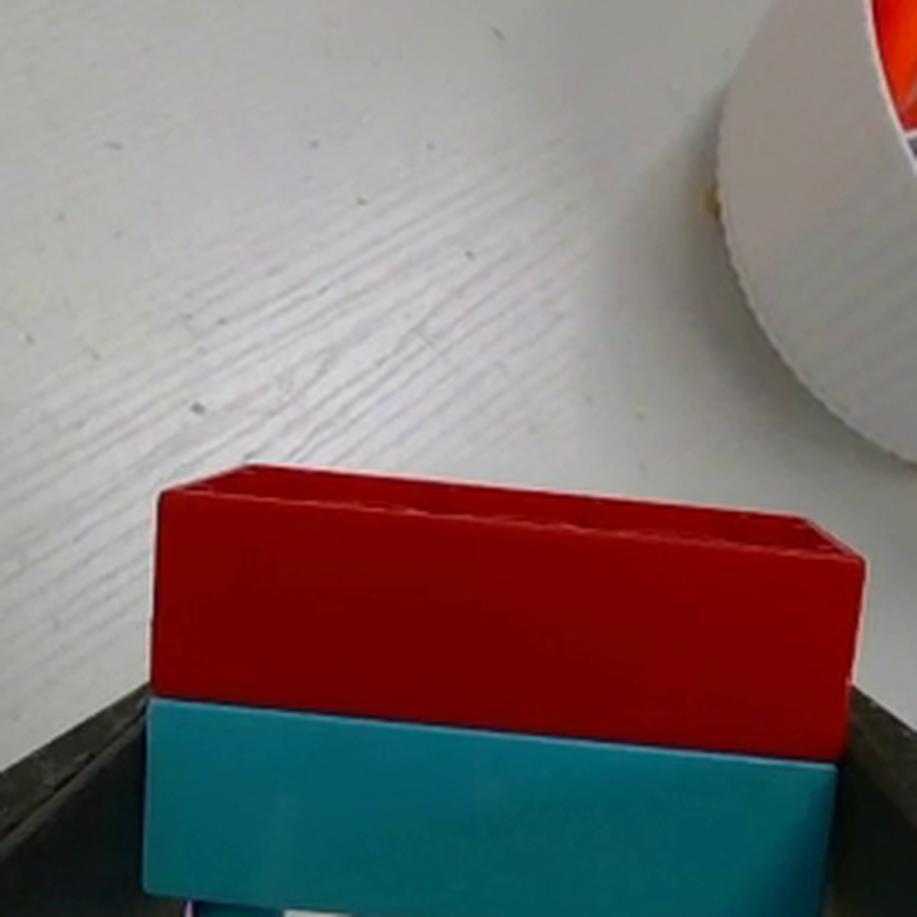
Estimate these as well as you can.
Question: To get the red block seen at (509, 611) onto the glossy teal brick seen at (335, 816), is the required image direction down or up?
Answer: Down

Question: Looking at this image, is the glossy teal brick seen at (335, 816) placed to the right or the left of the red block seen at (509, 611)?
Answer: Left

